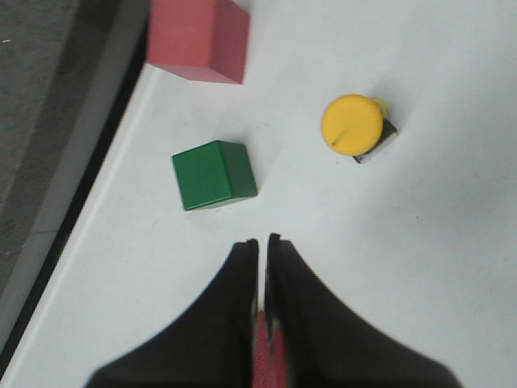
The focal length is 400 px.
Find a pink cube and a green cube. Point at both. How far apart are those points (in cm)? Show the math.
Pink cube: at (198, 36), depth ≈ 30.9 cm
Green cube: at (214, 174), depth ≈ 31.5 cm
Offset in the image plane ≈ 10.7 cm
Depth offset = 31.5 - 30.9 = 0.6 cm
Total distance = √(offset in the image plane² + depth offset²) = √(10.7² + 0.6²) = 10.7 cm
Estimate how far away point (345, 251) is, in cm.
31.9
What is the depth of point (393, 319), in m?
0.303
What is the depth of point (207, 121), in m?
0.377
